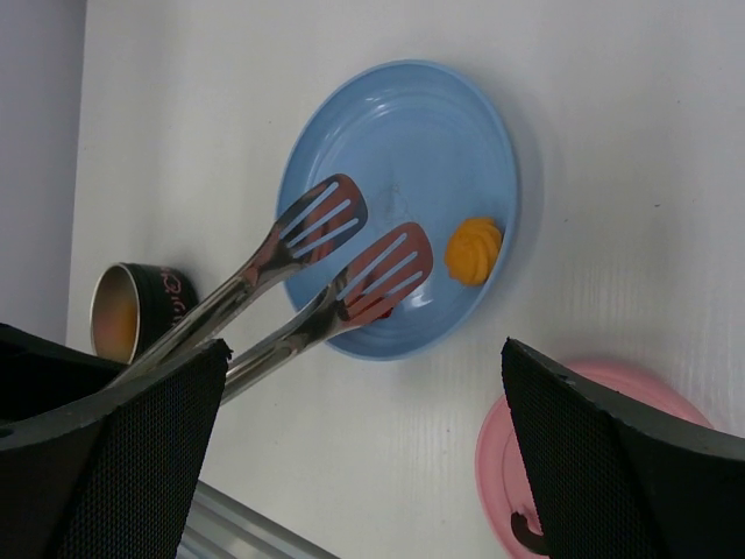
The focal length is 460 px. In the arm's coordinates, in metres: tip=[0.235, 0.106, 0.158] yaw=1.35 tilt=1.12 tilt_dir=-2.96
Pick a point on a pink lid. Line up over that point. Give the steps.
Pink lid: pixel (503, 483)
Where the gripper would land: (524, 339)
Error right in the picture ≈ -0.009 m
Error up in the picture ≈ -0.079 m
Picture right, in the arm's axes = (cos(yaw), sin(yaw)) = (cos(1.35), sin(1.35)) = (0.219, 0.976)
Picture up, in the arm's axes = (-sin(yaw), cos(yaw)) = (-0.976, 0.219)
Move = error right × picture right + error up × picture up = -0.009 × (0.219, 0.976) + (-0.079) × (-0.976, 0.219) = (0.075, -0.026) m
Target = tip + move = (0.235, 0.106) + (0.075, -0.026) = (0.310, 0.080) m
Length of the move = √(0.075² + (-0.026)²) = 0.079 m
Lined up before the move (within 0.02 m)? 0.079 ≥ 0.02, so no
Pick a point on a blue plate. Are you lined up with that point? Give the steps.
Blue plate: pixel (410, 127)
Where the gripper would land: (524, 339)
Error right in the picture ≈ -0.070 m
Error up in the picture ≈ 0.145 m
Picture right, in the arm's axes = (cos(yaw), sin(yaw)) = (cos(1.35), sin(1.35)) = (0.219, 0.976)
Picture up, in the arm's axes = (-sin(yaw), cos(yaw)) = (-0.976, 0.219)
Move = error right × picture right + error up × picture up = -0.070 × (0.219, 0.976) + 0.145 × (-0.976, 0.219) = (-0.157, -0.037) m
Target = tip + move = (0.235, 0.106) + (-0.157, -0.037) = (0.078, 0.069) m
Length of the move = √((-0.157)² + (-0.037)²) = 0.161 m
Lined up (within 0.02 m)? 0.161 ≥ 0.02, so no
